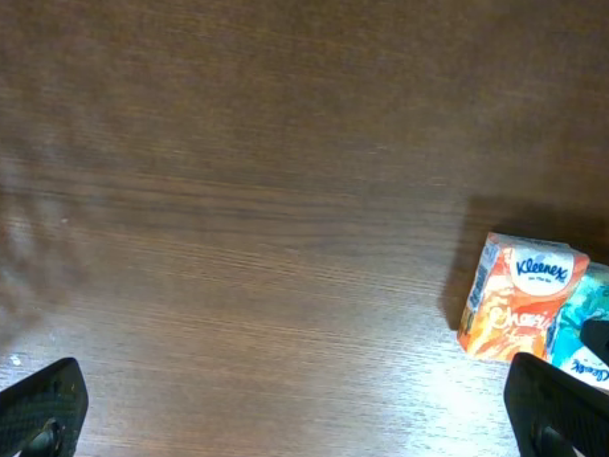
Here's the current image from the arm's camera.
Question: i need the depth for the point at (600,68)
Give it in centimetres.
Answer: 23.5 cm

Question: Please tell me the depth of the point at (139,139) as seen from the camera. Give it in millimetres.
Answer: 238 mm

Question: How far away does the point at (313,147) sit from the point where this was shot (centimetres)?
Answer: 24.3 cm

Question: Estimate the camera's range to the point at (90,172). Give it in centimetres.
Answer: 24.2 cm

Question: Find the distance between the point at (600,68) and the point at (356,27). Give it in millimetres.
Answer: 136 mm

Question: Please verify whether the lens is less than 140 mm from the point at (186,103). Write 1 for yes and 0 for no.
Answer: 0

